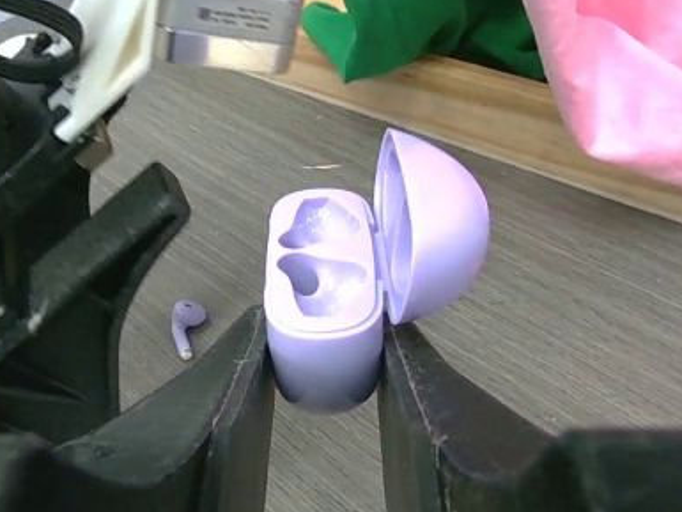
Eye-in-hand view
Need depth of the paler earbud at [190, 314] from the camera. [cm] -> 35.3 centimetres.
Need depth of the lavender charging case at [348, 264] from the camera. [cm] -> 12.0 centimetres.
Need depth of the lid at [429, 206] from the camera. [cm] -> 11.2 centimetres.
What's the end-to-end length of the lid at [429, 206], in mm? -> 29 millimetres.
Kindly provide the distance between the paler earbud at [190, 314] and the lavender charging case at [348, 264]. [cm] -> 24.7 centimetres.
